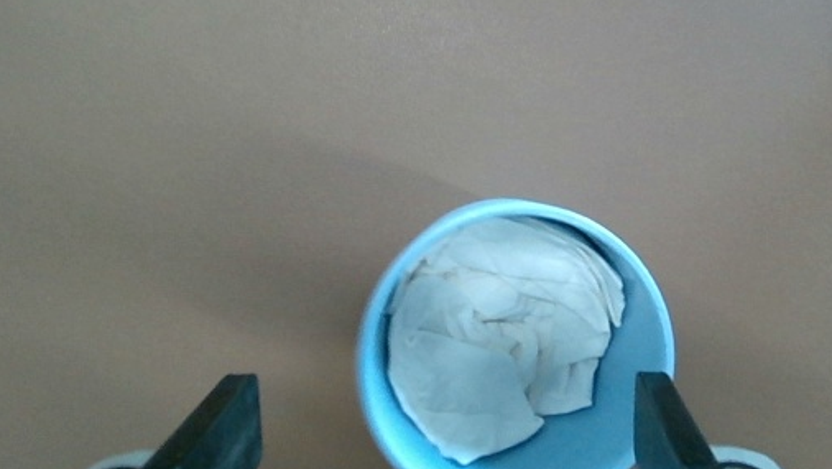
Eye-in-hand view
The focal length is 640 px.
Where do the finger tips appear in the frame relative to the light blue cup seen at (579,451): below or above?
The finger tips appear above the light blue cup seen at (579,451) in the frame.
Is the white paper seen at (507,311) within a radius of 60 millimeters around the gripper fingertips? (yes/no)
yes
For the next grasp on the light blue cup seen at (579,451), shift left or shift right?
Relative to my fingers, the light blue cup seen at (579,451) is on my right.
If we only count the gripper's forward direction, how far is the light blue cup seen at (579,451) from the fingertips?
The fingertips would come level with the light blue cup seen at (579,451) after a forward move of 13 millimeters.
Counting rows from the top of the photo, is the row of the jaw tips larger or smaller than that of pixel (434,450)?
The row number is smaller for the jaw tips.
